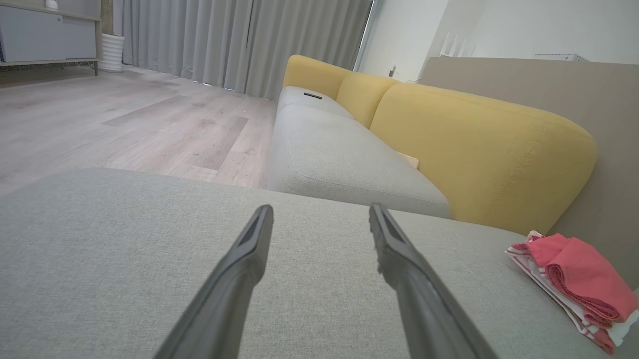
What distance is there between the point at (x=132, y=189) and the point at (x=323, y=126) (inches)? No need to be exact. around 33 inches
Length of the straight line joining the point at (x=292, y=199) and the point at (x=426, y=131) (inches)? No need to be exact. around 34 inches
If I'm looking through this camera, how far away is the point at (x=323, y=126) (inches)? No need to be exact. around 42 inches
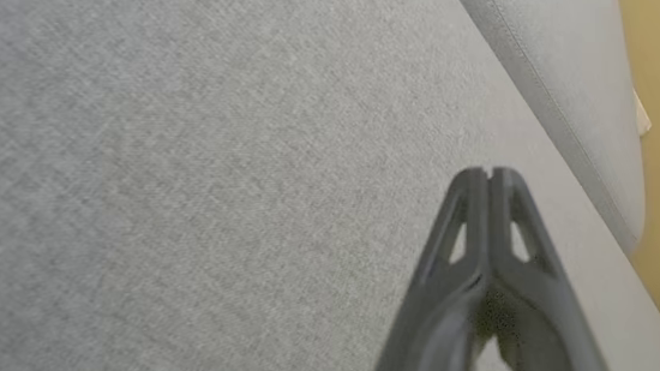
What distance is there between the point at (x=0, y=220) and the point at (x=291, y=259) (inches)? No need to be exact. around 3 inches
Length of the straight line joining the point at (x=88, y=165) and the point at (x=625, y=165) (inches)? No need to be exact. around 30 inches
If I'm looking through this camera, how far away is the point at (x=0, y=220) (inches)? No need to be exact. around 6 inches
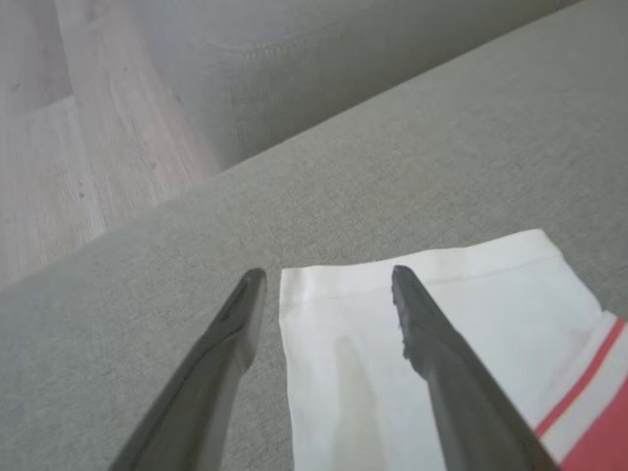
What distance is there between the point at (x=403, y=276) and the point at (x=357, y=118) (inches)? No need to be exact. around 6 inches
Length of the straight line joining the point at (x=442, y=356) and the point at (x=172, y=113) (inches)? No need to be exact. around 33 inches
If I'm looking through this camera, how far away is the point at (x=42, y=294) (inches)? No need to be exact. around 7 inches
